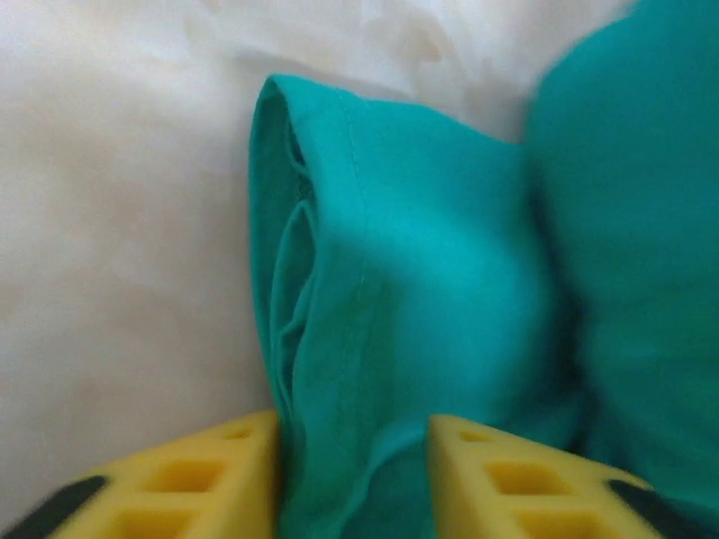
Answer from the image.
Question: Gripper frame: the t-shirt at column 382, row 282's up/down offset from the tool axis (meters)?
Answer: Up by 0.032 meters

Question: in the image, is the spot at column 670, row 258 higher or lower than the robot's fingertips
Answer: Higher

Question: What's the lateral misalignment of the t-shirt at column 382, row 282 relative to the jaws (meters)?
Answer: Right by 0.005 meters

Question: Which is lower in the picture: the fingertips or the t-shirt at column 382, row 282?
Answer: The fingertips

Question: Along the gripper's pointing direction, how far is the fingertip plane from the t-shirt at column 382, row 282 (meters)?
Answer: 0.008 meters

